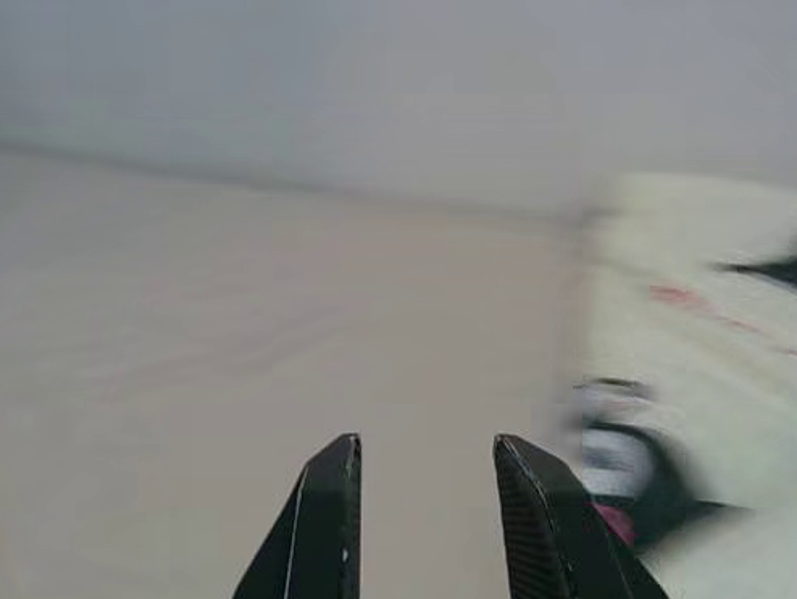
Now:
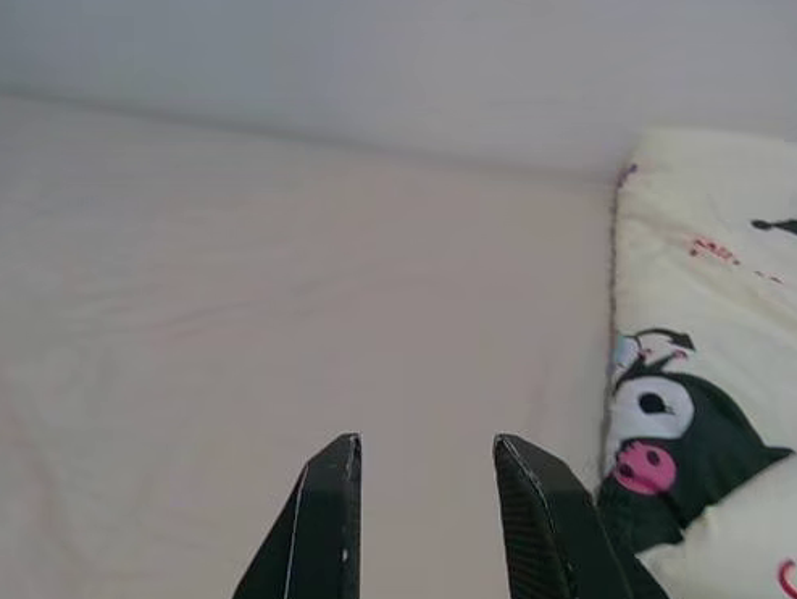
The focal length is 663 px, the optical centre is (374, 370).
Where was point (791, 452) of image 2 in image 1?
[743, 508]
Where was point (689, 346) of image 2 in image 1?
[649, 397]
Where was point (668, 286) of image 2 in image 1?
[631, 334]
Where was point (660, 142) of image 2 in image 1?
[628, 188]
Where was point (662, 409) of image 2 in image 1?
[619, 464]
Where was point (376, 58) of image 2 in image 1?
[346, 114]
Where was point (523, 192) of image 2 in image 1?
[494, 240]
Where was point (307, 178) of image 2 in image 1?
[279, 231]
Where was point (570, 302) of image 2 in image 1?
[535, 351]
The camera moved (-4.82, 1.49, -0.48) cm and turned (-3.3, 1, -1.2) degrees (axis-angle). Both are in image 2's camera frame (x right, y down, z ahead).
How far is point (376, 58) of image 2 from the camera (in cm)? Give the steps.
In image 1: (346, 114)
Lens distortion: small
Without the rotation = (346, 114) rotated by (3.3, -1, 1.2) degrees = (339, 68)
Parallax in x = 339 - 376 = -37 px
Pixels from centre = 339 - 374 = -35 px
Depth = (focal length × move right - pixels from centre × move ahead) / parallax = (663 × (-4.82) - (-35) × (-0.48)) / (-37) = (-3195.66 - 16.8) / (-37) = -3212.46 / (-37) = 86.8 cm
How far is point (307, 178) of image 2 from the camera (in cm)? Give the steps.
In image 1: (279, 231)
Lens distortion: small
Without the rotation = (279, 231) rotated by (3.3, -1, 1.2) degrees = (269, 188)
Parallax in x = 269 - 307 = -38 px
Pixels from centre = 269 - 374 = -105 px
Depth = (focal length × move right - pixels from centre × move ahead) / parallax = (663 × (-4.82) - (-105) × (-0.48)) / (-38) = (-3195.66 - 50.4) / (-38) = -3246.06 / (-38) = 85.4 cm
